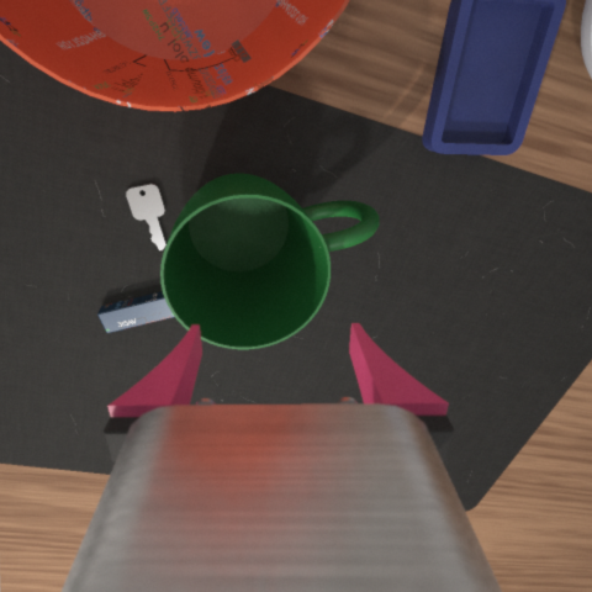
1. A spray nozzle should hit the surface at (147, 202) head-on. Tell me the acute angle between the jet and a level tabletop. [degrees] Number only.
89
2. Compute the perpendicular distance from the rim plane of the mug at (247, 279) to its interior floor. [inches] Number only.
3
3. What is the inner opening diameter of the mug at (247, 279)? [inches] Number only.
3
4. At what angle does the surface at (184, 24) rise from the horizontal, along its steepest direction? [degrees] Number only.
0
